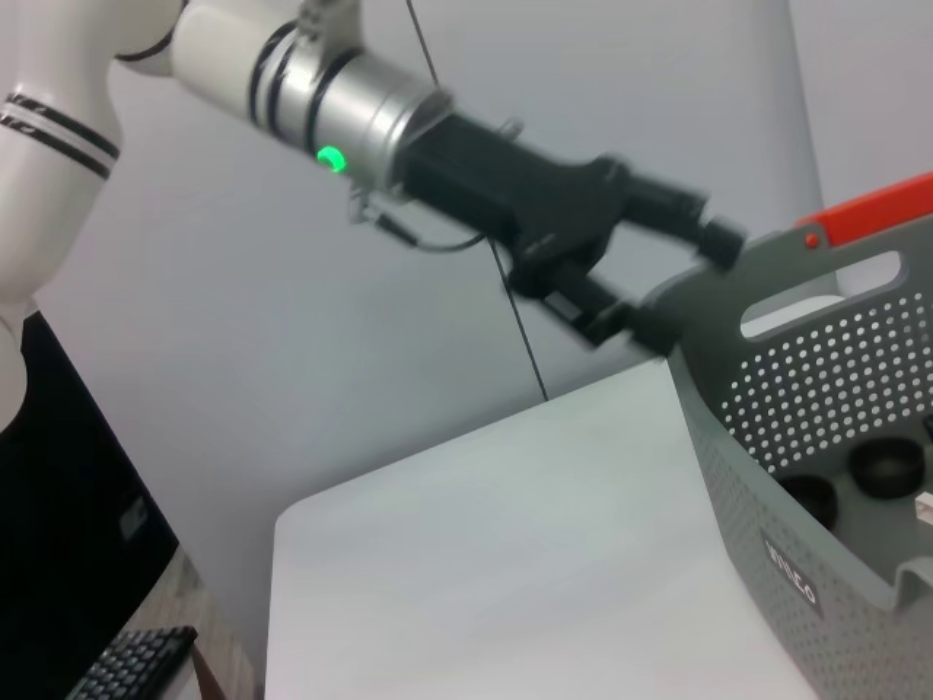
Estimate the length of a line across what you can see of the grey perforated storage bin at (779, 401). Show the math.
Physical size ≈ 25.4 cm
Edges: (793, 231), (793, 656)
Apparent size = 656 - 231 = 425 px
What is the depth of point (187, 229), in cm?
77.1
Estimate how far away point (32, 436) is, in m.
0.881
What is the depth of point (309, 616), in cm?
69.8
